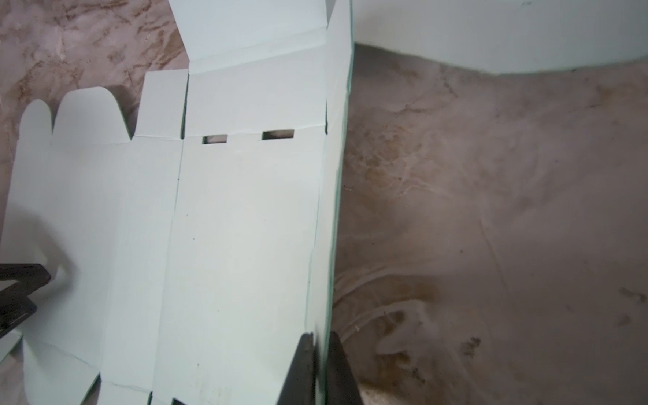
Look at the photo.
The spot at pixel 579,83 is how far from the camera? 10.1 cm
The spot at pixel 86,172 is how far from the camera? 18.0 cm
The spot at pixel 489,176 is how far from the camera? 10.7 cm
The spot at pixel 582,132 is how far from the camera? 9.9 cm
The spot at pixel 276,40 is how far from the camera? 14.0 cm
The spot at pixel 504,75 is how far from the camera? 10.9 cm
